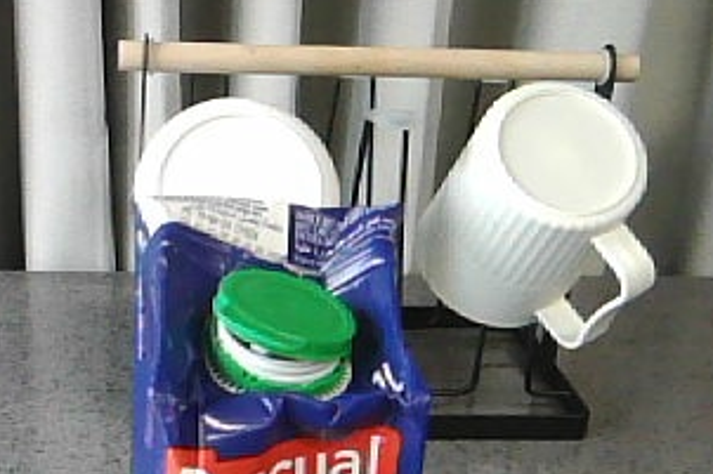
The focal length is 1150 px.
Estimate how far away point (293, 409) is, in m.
0.23
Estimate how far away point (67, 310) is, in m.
0.68
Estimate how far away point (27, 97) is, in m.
0.68
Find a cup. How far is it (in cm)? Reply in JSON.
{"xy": [544, 185], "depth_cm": 49.0}
